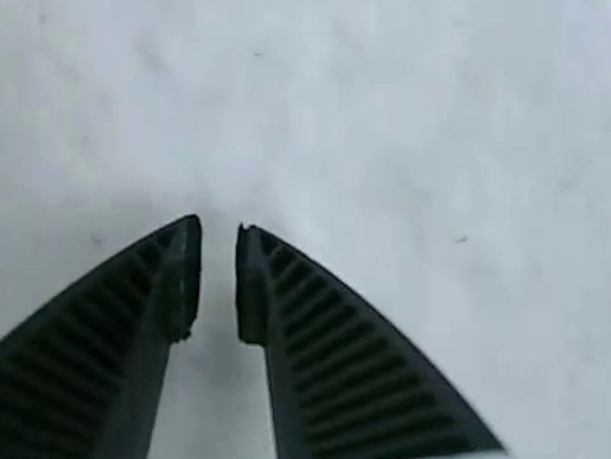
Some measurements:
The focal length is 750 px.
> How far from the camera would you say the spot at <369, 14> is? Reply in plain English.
The camera depth at the spot at <369, 14> is 5.9 inches.
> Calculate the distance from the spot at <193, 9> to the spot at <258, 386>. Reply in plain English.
The spot at <258, 386> lies at a distance from the spot at <193, 9> of about 3.0 inches.
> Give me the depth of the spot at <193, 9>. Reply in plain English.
In camera coordinates, the spot at <193, 9> has a depth of 5.9 inches.
